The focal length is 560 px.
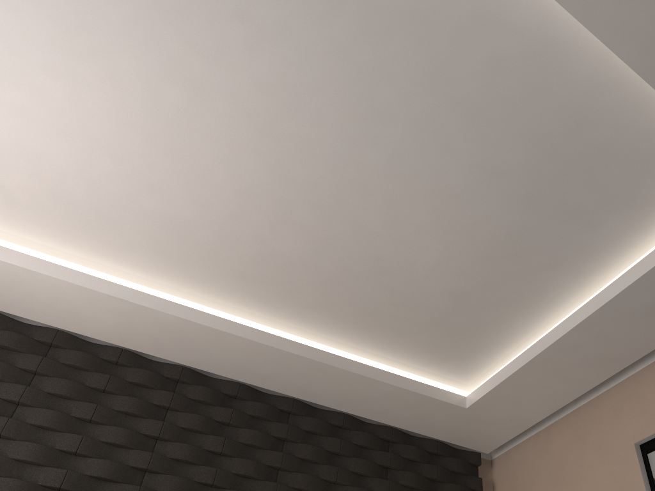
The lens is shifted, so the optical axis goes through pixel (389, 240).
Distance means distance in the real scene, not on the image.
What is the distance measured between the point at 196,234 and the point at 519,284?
1863 millimetres

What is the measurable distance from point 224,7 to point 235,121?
0.53 metres

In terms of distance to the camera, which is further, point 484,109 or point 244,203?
point 244,203

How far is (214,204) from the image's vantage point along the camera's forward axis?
297cm

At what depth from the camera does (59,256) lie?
3.35 metres

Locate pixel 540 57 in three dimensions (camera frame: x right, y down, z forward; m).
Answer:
(0.61, -0.73, 2.26)

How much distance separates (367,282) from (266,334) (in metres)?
0.80

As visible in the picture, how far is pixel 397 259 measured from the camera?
319cm

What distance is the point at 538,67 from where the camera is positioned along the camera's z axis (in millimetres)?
2295

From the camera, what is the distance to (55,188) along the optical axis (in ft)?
9.68

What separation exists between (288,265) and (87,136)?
48.1 inches

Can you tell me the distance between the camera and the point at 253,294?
3504 mm

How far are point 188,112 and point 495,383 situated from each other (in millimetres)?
2562

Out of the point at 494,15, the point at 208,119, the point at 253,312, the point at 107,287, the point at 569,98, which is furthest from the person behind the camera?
the point at 253,312

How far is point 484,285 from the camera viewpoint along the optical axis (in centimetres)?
331

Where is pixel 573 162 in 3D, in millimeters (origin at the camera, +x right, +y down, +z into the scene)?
(860, -361, 2628)

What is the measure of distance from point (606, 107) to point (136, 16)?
1.97 metres

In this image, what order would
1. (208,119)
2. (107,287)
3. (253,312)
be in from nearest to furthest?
(208,119) → (107,287) → (253,312)

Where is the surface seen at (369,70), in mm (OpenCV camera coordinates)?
(-83, -707, 2350)

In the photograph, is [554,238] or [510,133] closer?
[510,133]

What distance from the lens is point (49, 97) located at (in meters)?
2.54

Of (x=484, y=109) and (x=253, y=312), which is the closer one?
(x=484, y=109)

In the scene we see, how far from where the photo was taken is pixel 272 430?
3852mm
